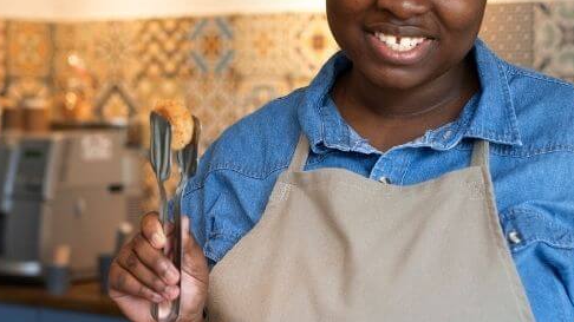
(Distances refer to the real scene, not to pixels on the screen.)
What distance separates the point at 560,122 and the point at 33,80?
3053 mm

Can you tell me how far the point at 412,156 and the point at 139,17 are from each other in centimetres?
276

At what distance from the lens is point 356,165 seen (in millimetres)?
1741

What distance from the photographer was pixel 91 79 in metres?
4.48

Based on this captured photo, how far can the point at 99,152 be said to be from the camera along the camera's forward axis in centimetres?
404

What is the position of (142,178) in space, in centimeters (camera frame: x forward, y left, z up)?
(425, 43, -5)

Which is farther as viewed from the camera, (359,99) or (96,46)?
(96,46)

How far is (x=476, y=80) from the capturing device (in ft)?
5.69

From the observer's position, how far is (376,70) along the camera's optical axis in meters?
1.65

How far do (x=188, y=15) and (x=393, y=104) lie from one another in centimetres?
258

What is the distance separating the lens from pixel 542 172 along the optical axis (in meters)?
1.62

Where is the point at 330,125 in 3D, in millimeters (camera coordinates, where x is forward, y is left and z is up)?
(1755, -53, 43)

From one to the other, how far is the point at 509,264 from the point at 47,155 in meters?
2.49

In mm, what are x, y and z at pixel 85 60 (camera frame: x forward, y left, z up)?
(4483, 632, 315)

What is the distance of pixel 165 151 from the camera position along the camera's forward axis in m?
1.32

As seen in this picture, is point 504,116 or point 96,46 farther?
point 96,46

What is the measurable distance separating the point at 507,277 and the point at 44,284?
2.49 metres

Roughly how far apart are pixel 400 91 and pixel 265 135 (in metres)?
0.21

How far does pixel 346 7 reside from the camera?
1.64m

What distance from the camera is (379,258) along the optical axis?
161 cm
